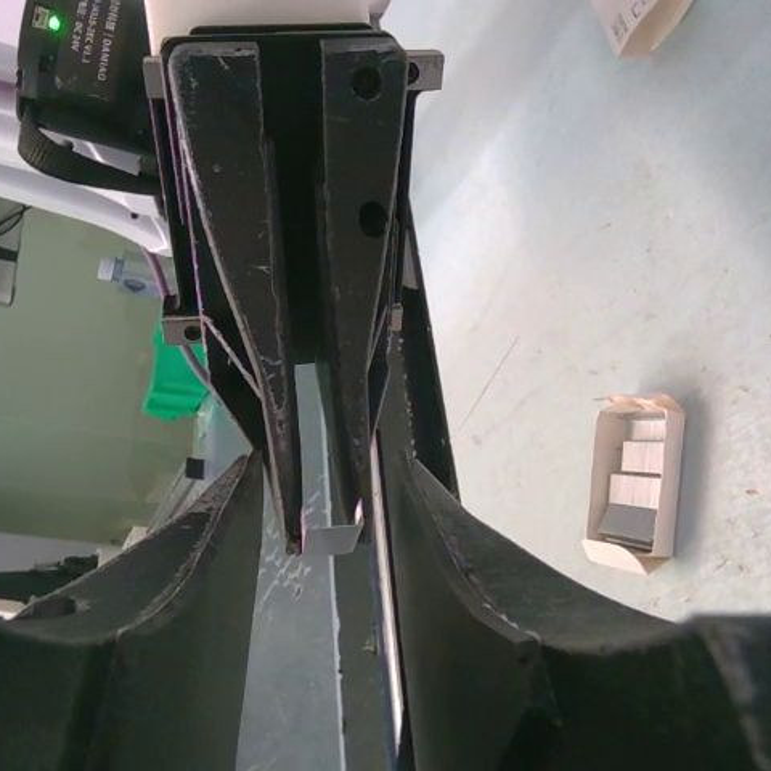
How far from the camera would you say the small cardboard box seen at [641, 418] is? Measure in inches. No need to be exact. Digits only.
Answer: 11
